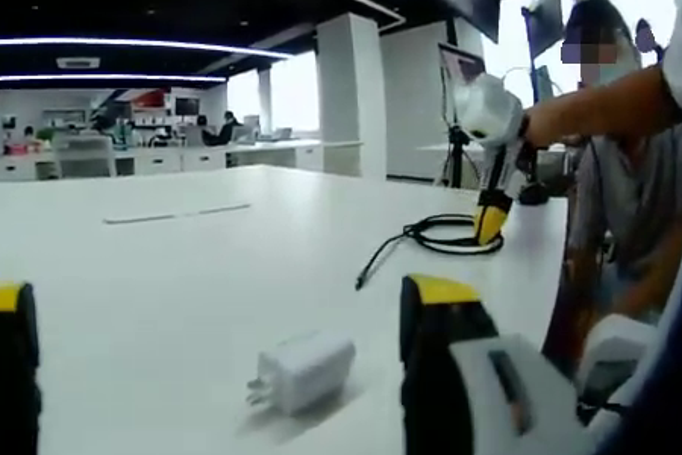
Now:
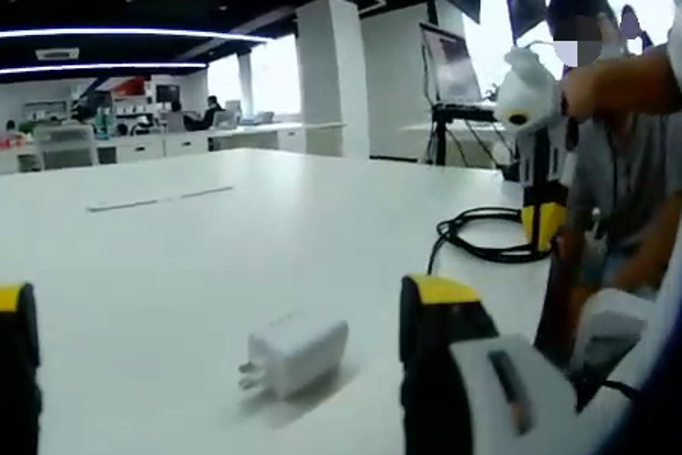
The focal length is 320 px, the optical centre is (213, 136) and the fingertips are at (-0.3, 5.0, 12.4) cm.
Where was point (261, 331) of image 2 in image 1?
[270, 350]
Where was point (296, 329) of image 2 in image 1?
[304, 349]
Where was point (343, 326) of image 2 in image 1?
[350, 347]
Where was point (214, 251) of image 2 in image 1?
[228, 268]
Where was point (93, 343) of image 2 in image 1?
[103, 355]
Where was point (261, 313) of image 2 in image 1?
[270, 333]
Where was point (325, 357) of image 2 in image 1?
[331, 376]
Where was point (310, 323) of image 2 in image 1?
[317, 343]
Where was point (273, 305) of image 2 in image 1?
[282, 326]
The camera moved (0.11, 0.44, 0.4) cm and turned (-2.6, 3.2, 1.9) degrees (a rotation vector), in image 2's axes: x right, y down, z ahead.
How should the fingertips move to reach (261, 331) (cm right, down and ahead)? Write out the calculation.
Same point in image 1: (270, 350)
Lens distortion: too large to triangulate
Estimated depth ≈ 14.3 cm
Right of the camera ≈ 2.5 cm
Down from the camera ≈ 10.2 cm
From the fingertips = (right, down, depth) − fingertips = (2.5, 10.2, 14.3) − (-0.3, 5.0, 12.4) = (2.8, 5.2, 1.9) cm
Would the fingertips close on that exact spot? no
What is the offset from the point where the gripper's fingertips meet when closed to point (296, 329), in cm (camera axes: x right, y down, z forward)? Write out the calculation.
Same point in image 1: (304, 349)
Lens distortion: too large to triangulate
Estimated depth ≈ 13.7 cm
Right of the camera ≈ 4.2 cm
Down from the camera ≈ 9.8 cm
From the fingertips = (right, down, depth) − fingertips = (4.2, 9.8, 13.7) − (-0.3, 5.0, 12.4) = (4.5, 4.8, 1.3) cm
Would the fingertips close on that exact spot? no
